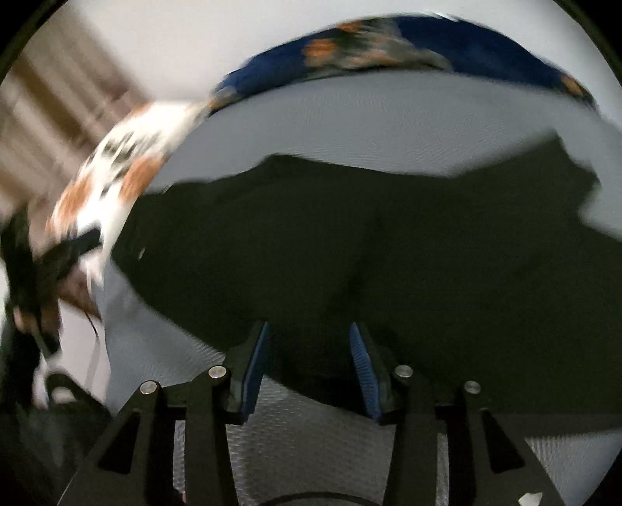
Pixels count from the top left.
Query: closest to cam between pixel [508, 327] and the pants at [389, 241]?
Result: pixel [508, 327]
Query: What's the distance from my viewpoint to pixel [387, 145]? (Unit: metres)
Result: about 0.237 metres
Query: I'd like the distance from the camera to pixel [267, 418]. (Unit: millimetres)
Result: about 150 millimetres
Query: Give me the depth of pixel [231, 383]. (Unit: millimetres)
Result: about 73 millimetres
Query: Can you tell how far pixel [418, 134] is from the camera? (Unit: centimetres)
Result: about 23.0 centimetres
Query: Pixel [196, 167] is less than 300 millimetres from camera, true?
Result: nope
